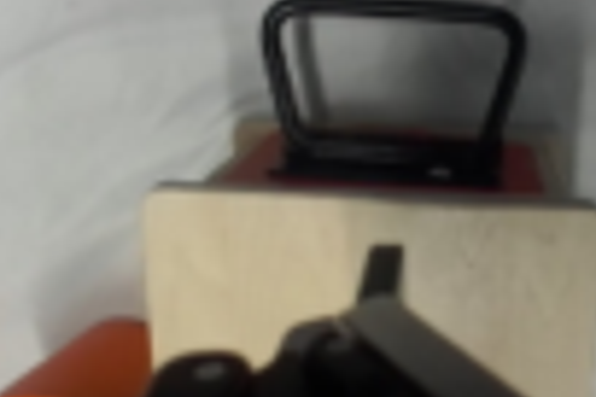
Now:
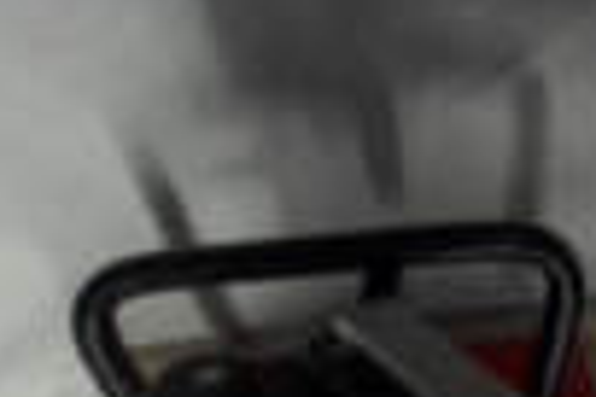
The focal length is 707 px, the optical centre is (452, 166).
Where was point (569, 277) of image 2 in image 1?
[521, 32]
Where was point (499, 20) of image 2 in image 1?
out of view
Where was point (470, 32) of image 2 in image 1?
out of view
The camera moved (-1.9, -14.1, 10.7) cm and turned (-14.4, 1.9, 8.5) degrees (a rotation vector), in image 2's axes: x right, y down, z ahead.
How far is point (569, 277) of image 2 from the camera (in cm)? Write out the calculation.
Match in image 1: (521, 32)
Lens distortion: small
Corrected for the turn = (521, 32) rotated by (14.4, -1.9, -8.5) degrees = (466, -173)
Disparity in y = -173 - 277 = -450 px
Pixels from centre = -173 - 166 = -339 px
Depth = (focal length · move down - pixels from centre · move ahead) / disparity = (707 · (-14.1) - (-339) · 10.7) / (-450) = (-9968.7 - (-3627.3)) / (-450) = -6341.4 / (-450) = 14.1 cm
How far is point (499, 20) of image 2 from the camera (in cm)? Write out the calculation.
Match in image 1: out of view, so can't triangulate
Depth ≈ 15.9 cm
